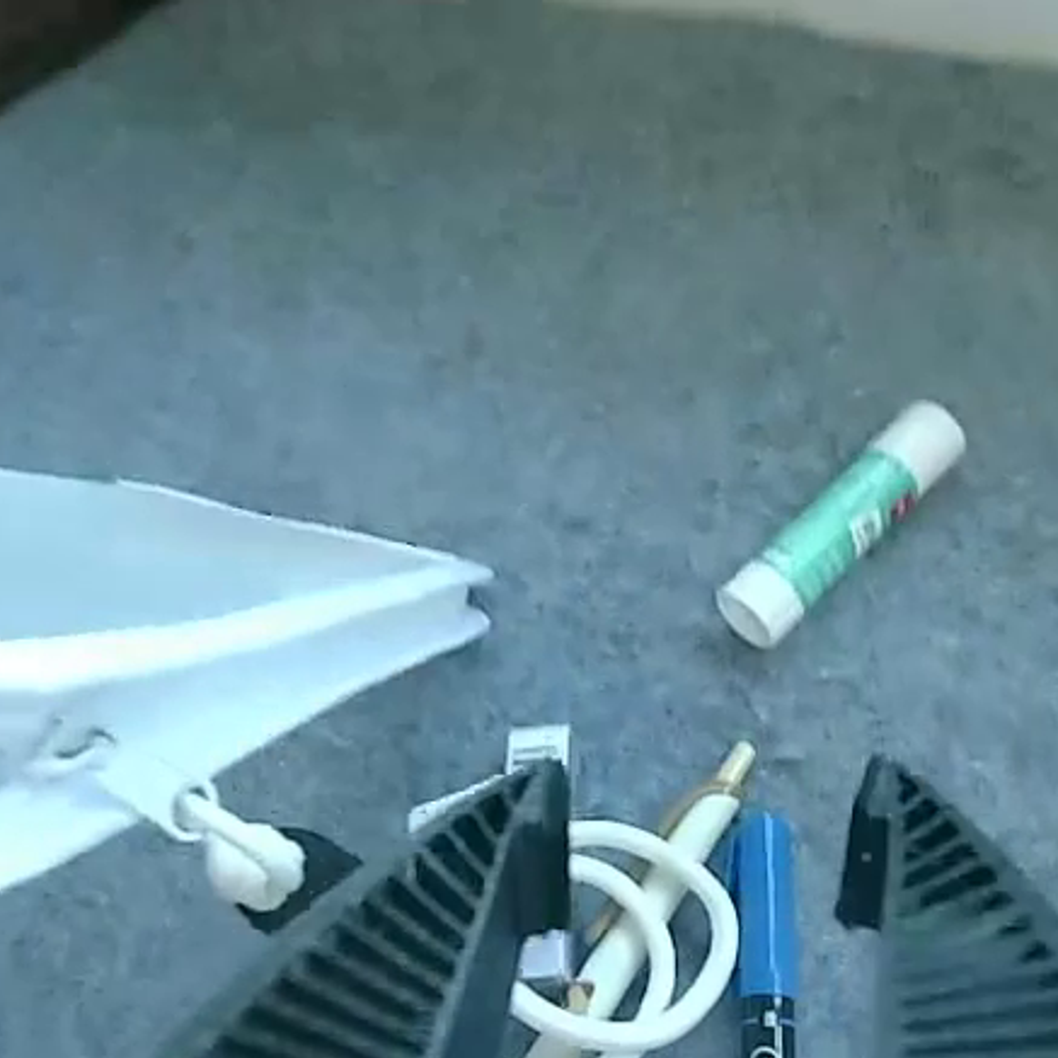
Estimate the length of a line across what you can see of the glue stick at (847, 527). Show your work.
Physical size ≈ 1.8 cm
Opposite edges: (819, 499), (868, 549)
Apparent size = sqrt((868 - 819)^2 + (549 - 499)^2) = 70 px
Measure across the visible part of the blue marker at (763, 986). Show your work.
Physical size ≈ 1.2 cm
Opposite edges: (738, 987), (796, 985)
Apparent size = sqrt((796 - 738)^2 + (987 - 985)^2) = 58 px
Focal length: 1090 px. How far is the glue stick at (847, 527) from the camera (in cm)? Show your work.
Depth = focal length * physical size / apparent size = 1090 * 1.8 / 70 = 28.0 cm
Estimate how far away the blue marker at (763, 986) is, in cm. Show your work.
Depth = focal length * physical size / apparent size = 1090 * 1.2 / 58 = 22.6 cm
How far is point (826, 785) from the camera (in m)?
0.26
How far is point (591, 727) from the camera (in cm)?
27.8
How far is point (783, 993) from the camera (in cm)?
22.3
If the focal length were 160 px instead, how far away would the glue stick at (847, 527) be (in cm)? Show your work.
Depth = focal length * physical size / apparent size = 160 * 1.8 / 70 = 4.1 cm
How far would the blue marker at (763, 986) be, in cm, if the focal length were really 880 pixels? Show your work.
Depth = focal length * physical size / apparent size = 880 * 1.2 / 58 = 18.2 cm
